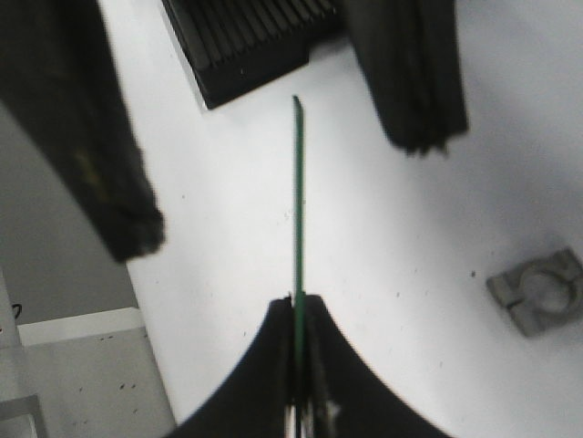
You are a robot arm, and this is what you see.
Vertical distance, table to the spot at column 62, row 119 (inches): 8.2
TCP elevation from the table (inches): 6.3
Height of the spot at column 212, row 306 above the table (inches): 0.0
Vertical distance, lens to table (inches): 11.0
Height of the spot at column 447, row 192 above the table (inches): 0.0
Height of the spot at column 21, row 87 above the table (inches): 8.4
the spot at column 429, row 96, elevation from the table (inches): 7.2
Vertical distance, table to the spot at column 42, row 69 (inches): 8.5
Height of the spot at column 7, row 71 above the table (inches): 8.5
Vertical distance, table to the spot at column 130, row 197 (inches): 7.5
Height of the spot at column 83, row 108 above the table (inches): 8.2
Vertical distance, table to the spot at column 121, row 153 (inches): 7.7
